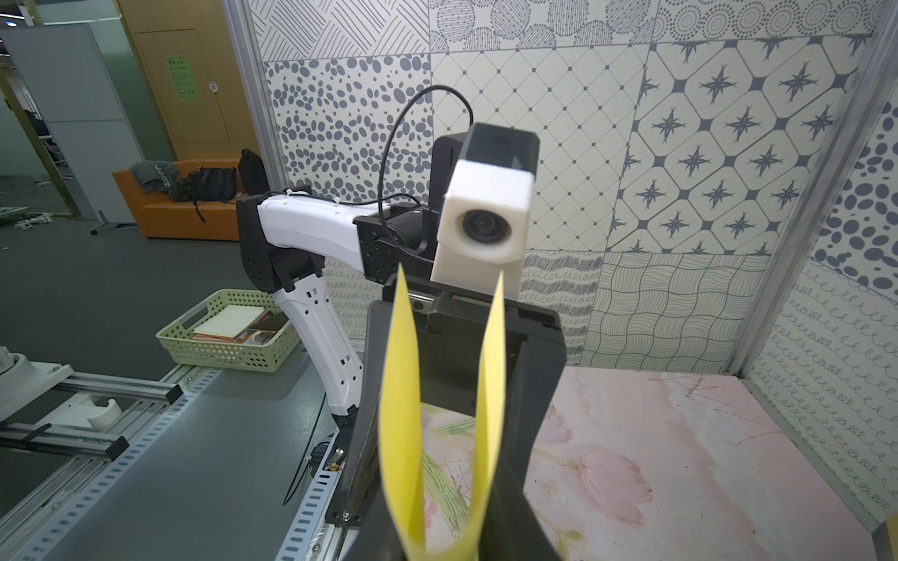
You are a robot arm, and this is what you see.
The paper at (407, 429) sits 0.026 m from the gripper's fingertips.
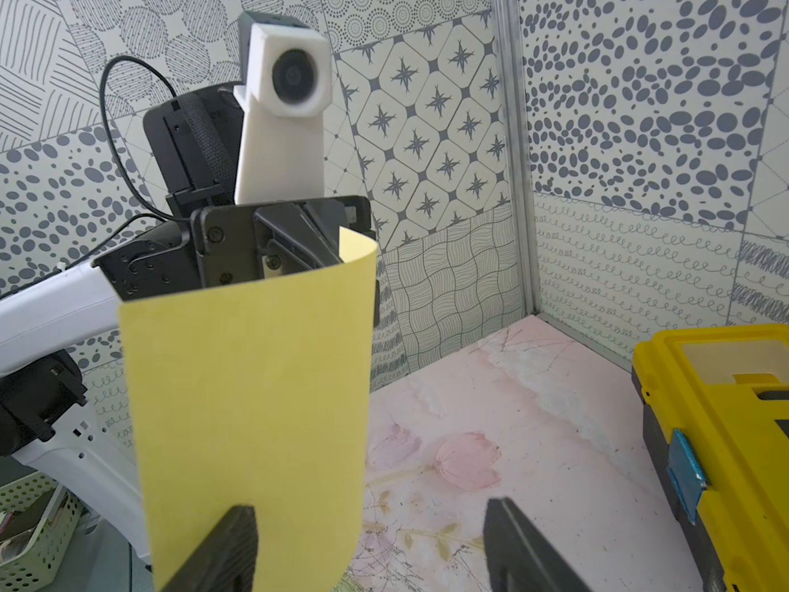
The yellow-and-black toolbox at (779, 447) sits 0.437 m from the gripper's fingertips.
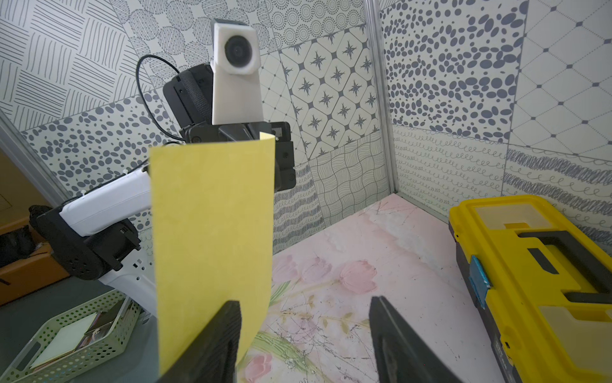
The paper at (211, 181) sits 0.065 m from the gripper's fingertips.
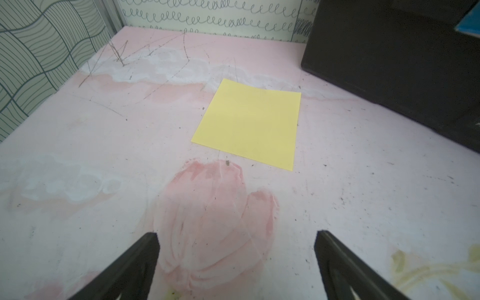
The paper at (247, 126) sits 0.142 m from the gripper's fingertips.
